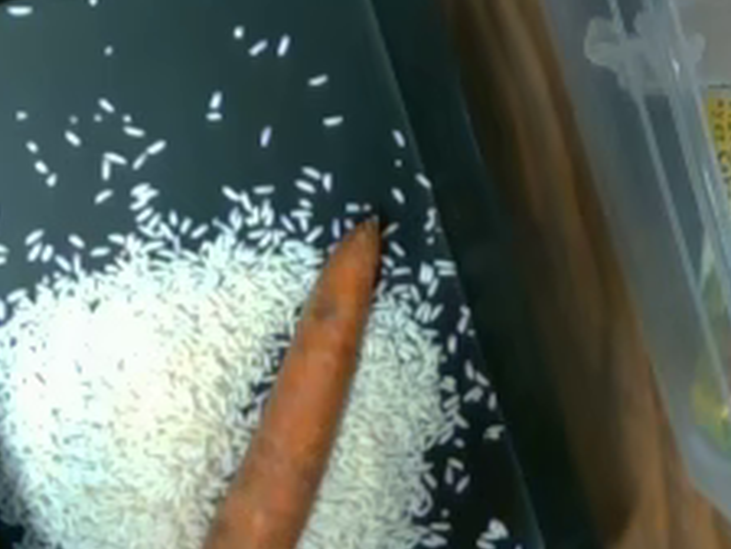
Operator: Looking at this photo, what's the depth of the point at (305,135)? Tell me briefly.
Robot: The depth of the point at (305,135) is 34.1 centimetres.
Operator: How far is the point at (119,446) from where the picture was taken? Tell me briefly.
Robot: The point at (119,446) sits 34.9 centimetres from the camera.
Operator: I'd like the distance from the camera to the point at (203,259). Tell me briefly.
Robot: The point at (203,259) sits 34.2 centimetres from the camera.
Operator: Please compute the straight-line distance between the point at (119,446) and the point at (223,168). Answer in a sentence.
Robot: The segment joining the point at (119,446) and the point at (223,168) has a length of 9.6 centimetres.
